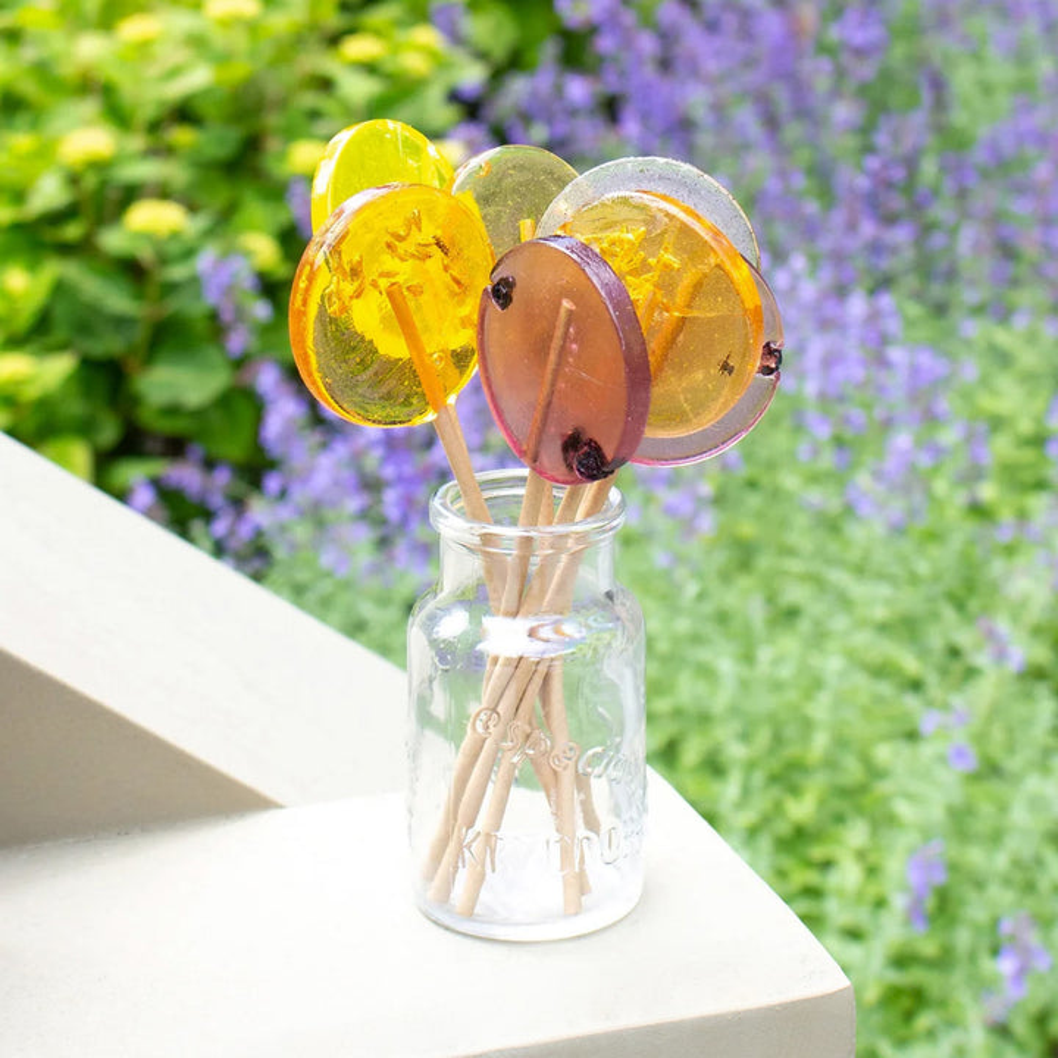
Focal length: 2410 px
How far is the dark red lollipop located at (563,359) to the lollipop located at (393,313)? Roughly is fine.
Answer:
I'd say 4 centimetres.
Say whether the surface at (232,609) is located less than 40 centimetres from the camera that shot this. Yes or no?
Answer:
no
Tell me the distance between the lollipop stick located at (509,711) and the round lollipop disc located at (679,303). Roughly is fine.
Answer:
Roughly 9 centimetres.
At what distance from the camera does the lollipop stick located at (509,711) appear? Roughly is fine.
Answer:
Roughly 49 centimetres.
